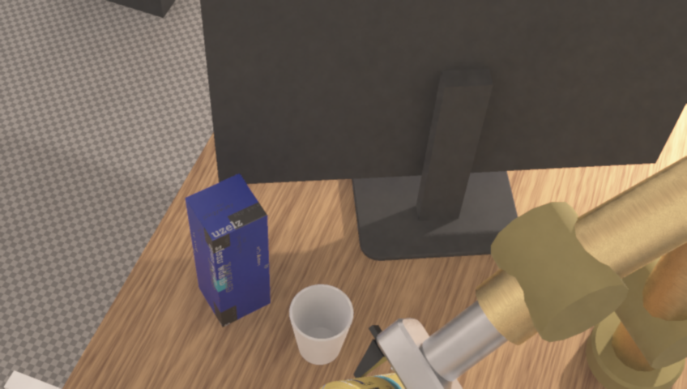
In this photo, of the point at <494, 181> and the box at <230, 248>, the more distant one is the point at <494, 181>.
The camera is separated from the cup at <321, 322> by one hundred twenty centimetres.
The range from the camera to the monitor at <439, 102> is one hundred eleven centimetres.
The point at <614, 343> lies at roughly one hundred sixteen centimetres from the camera.
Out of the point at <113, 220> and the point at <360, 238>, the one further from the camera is the point at <113, 220>.
